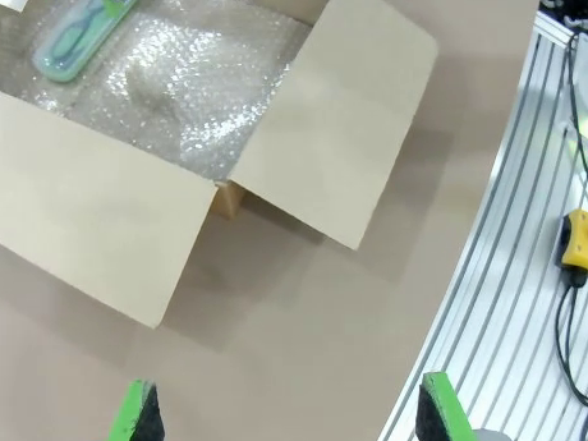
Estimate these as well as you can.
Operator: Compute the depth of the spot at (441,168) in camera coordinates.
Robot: It's roughly 493 millimeters from the lens.
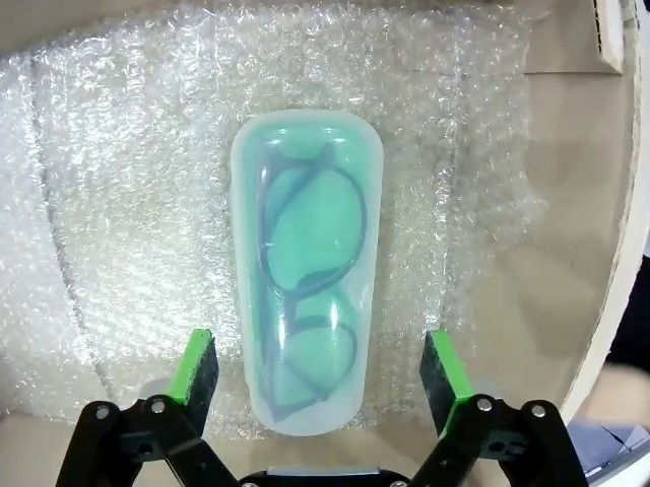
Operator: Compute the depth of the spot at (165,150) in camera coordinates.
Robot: It's roughly 163 millimeters from the lens.
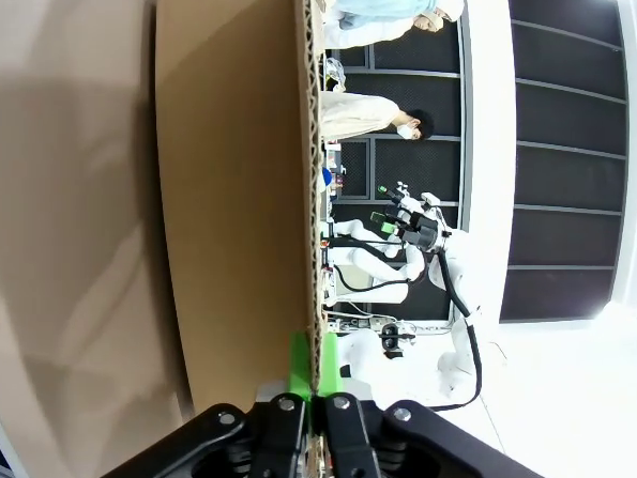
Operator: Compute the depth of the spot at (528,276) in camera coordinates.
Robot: It's roughly 5188 millimeters from the lens.
